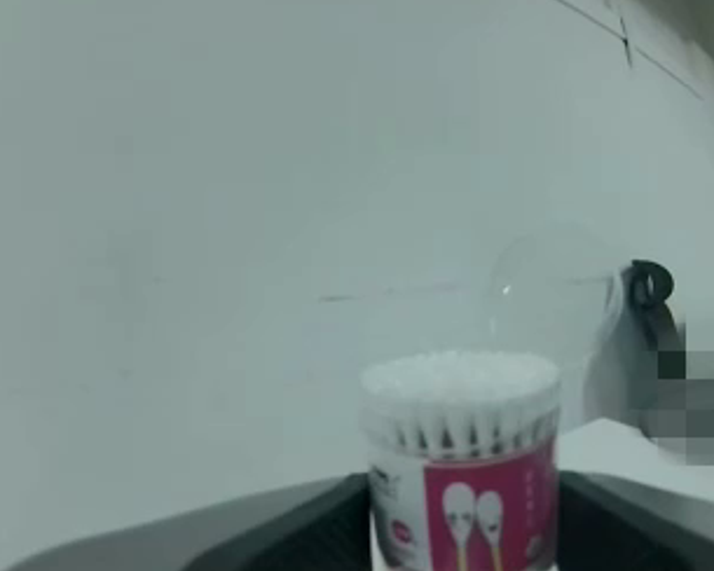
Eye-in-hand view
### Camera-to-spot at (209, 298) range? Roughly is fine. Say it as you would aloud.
Six hundred eighty millimetres.

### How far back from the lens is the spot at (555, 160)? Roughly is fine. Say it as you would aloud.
Nine hundred ten millimetres.

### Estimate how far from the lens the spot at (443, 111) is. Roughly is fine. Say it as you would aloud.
Eight hundred twenty-two millimetres.

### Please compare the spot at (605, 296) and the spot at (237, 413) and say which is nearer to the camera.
The spot at (237, 413).

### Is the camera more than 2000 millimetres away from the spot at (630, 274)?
No.

